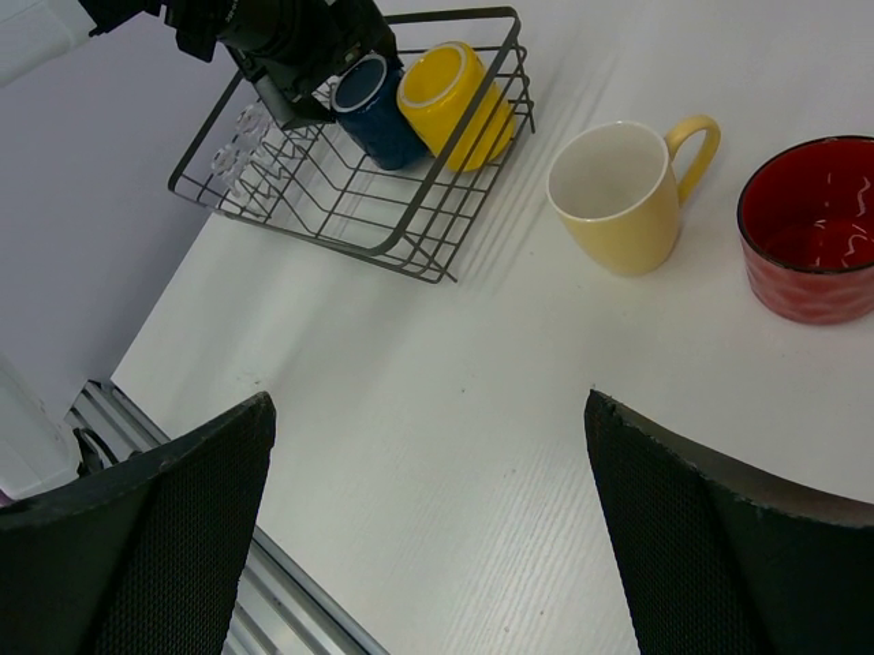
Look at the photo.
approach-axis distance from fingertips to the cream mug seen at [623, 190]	25.8 centimeters
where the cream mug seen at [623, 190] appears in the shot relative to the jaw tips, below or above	above
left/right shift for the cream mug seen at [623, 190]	14.6 centimeters right
